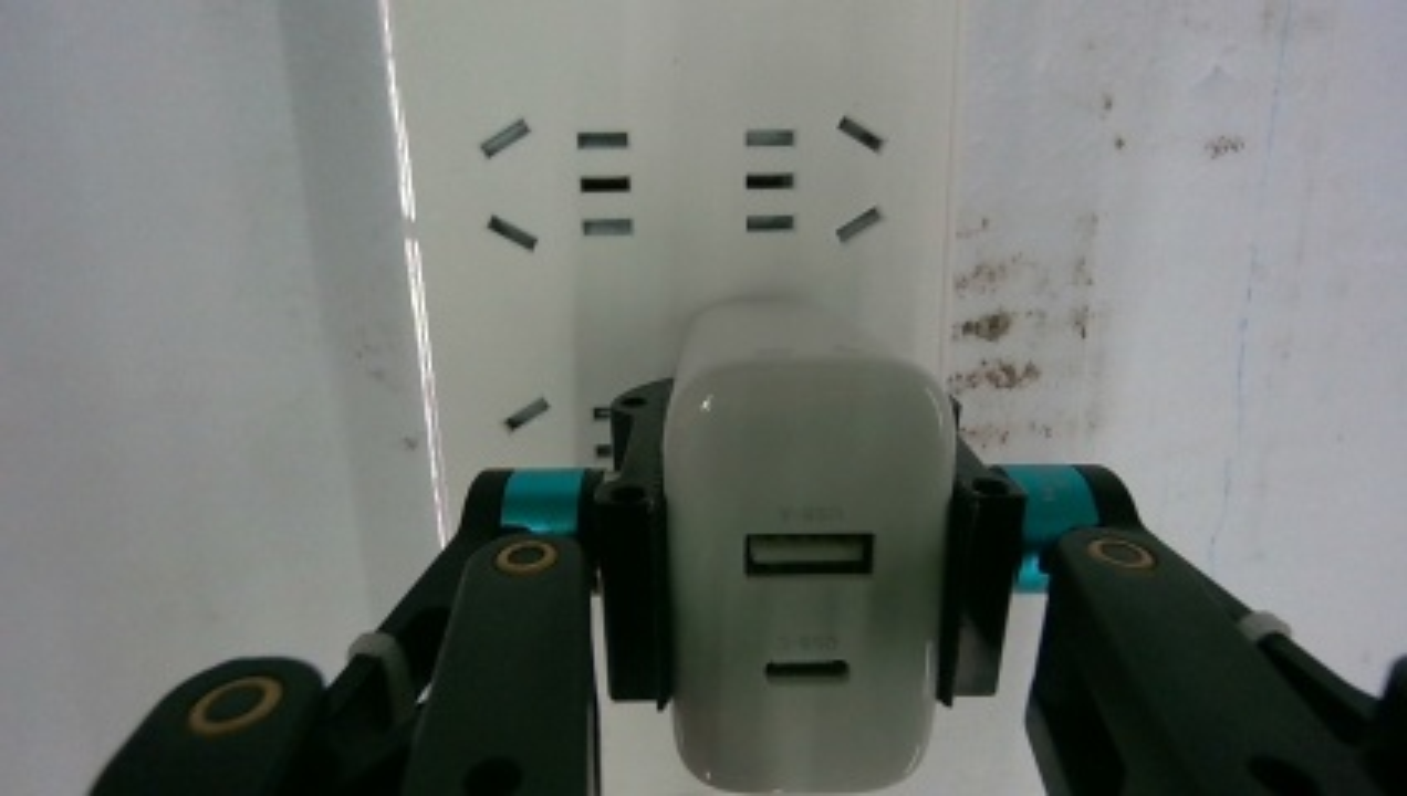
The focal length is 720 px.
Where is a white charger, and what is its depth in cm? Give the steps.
Position in the image: (808, 426)
Edge pixels: (668, 547), (944, 547)
Span in pixels = 944 − 668 = 276 px
Physical span ≈ 3.0 cm
Distance from the camera = focal length × physical span ÷ span in pixels = 720 × 3.0 ÷ 276 = 7.8 cm
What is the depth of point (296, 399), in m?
0.139
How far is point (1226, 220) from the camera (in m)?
0.151
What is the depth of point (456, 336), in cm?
11.2
